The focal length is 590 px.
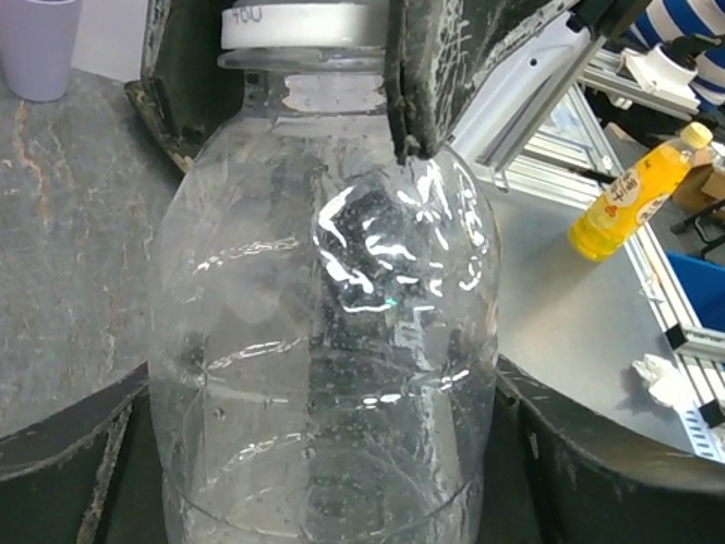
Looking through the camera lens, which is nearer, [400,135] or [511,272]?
[400,135]

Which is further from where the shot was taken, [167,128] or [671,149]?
[671,149]

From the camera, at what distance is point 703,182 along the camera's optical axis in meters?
2.91

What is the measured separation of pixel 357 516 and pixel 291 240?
0.137 feet

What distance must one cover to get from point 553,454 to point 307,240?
0.147ft

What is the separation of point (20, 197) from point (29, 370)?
0.19m

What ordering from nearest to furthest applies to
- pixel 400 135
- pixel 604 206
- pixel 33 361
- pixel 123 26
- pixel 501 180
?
pixel 400 135 < pixel 33 361 < pixel 123 26 < pixel 604 206 < pixel 501 180

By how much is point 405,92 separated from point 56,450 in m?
0.06

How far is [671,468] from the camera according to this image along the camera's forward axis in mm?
69

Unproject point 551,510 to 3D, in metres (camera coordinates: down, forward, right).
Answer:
(0.033, 0.082, 0.026)

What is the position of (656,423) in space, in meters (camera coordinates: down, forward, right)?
(0.176, 0.696, 0.343)

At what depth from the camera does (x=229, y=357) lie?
0.279 ft

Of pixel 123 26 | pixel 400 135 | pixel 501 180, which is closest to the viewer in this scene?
pixel 400 135

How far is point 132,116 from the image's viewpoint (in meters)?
0.67

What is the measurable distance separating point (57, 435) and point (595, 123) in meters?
1.24

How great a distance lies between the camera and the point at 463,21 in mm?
79

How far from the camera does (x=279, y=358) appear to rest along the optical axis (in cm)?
8.3

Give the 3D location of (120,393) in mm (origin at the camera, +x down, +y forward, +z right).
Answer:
(21, 99, -42)

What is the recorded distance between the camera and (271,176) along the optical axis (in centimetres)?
8.4

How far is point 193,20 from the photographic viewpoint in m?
0.09

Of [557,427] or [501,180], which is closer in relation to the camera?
[557,427]

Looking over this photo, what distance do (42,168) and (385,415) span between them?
0.60m

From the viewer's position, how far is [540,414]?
0.09m
